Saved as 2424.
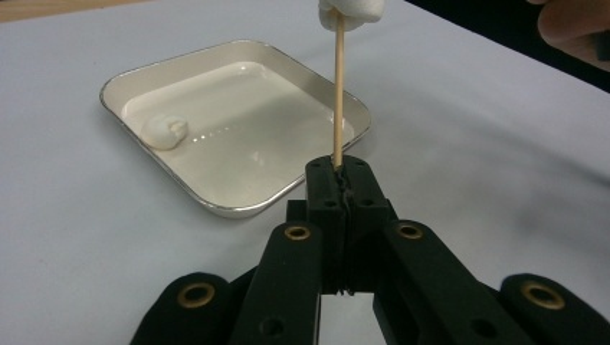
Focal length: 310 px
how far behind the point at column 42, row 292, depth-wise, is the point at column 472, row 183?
9.6 centimetres
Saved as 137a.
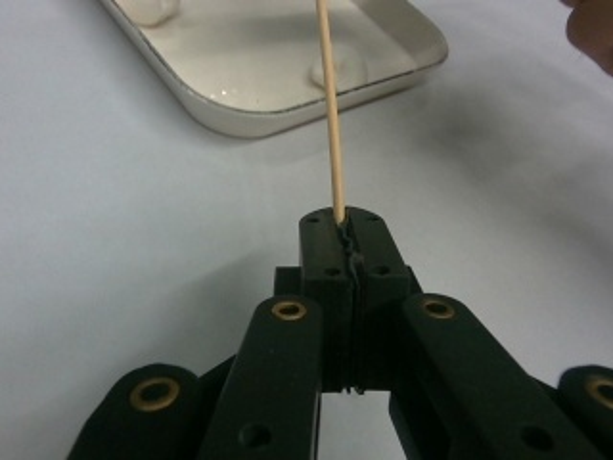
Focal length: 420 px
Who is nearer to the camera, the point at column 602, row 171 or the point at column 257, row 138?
the point at column 257, row 138
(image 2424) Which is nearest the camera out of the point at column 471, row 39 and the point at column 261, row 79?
the point at column 261, row 79
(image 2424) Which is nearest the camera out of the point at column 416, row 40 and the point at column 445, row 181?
the point at column 445, row 181
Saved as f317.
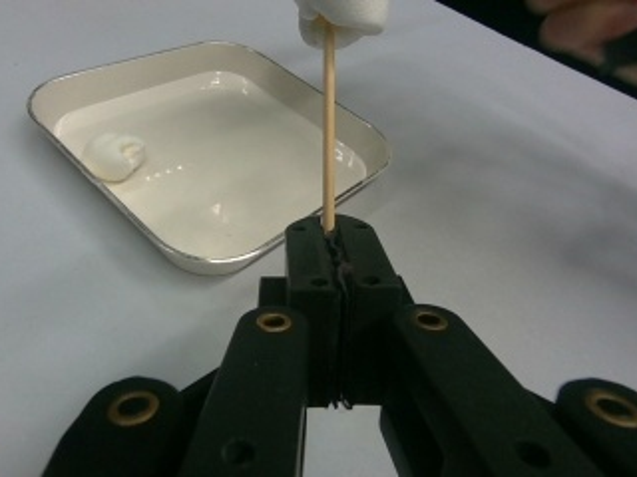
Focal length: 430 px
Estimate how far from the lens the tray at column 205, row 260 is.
16.6 centimetres
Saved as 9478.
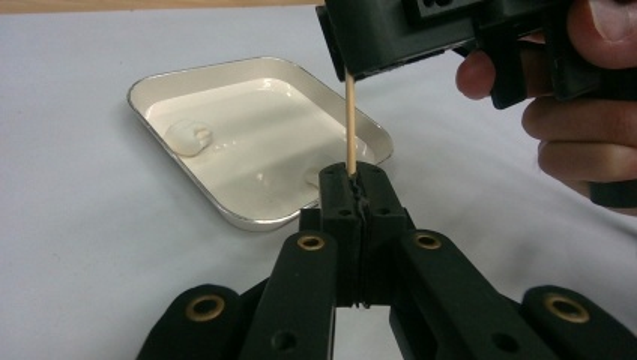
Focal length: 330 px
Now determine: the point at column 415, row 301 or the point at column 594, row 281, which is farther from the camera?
the point at column 594, row 281
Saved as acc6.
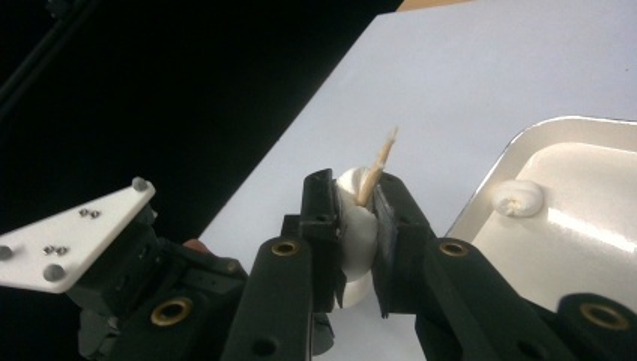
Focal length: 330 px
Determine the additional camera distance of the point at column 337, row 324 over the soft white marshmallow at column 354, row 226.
16.0 centimetres
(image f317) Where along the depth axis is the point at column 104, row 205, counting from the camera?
19.4 centimetres
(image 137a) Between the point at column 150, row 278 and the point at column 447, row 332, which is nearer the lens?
the point at column 447, row 332
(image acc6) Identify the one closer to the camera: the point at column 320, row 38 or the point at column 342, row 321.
the point at column 342, row 321
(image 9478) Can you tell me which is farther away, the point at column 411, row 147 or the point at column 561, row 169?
the point at column 411, row 147
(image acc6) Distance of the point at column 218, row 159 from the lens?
108.8 centimetres
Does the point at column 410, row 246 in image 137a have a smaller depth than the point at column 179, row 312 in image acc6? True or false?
false
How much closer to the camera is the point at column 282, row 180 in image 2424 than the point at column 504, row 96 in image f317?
17.1 centimetres
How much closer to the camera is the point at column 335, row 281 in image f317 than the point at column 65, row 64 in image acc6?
75.6 centimetres
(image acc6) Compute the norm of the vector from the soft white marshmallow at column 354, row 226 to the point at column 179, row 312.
5.1 centimetres
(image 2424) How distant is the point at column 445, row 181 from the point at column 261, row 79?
17.5 centimetres
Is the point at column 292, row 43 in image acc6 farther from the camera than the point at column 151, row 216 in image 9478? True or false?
true
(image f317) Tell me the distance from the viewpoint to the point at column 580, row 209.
29.0 centimetres
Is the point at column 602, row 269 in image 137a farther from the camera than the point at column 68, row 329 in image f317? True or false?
true
